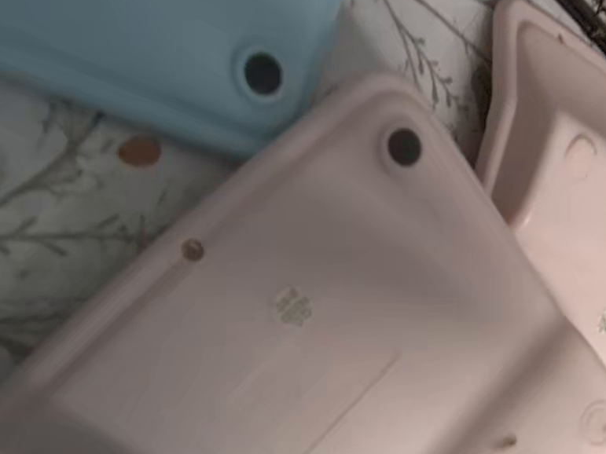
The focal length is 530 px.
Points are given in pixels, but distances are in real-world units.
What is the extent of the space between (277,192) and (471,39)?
87 millimetres

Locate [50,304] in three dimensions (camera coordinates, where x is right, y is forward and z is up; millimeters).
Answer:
(-48, 122, -16)

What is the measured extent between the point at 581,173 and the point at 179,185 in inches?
4.01

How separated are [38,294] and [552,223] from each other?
12.0 cm

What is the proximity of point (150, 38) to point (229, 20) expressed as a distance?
0.015m

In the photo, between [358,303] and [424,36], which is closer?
[358,303]

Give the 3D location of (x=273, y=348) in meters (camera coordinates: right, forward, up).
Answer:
(-0.006, 0.115, -0.024)

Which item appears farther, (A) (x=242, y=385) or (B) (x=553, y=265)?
(B) (x=553, y=265)

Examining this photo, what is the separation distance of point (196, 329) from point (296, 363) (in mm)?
21

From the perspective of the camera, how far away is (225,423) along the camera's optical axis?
0.113 meters

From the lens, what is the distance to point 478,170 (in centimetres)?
14.6

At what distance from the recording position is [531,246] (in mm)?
136

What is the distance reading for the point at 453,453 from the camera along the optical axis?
0.116 m

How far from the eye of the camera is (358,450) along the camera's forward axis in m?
0.115

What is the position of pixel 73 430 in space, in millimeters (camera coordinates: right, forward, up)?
(-41, 109, -36)

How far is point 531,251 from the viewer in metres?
0.137

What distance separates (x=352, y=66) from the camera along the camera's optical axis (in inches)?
5.82

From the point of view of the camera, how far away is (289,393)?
11.5 centimetres

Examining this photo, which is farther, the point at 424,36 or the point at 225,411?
the point at 424,36

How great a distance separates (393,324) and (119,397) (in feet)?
0.182

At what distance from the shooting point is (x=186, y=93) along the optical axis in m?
0.120
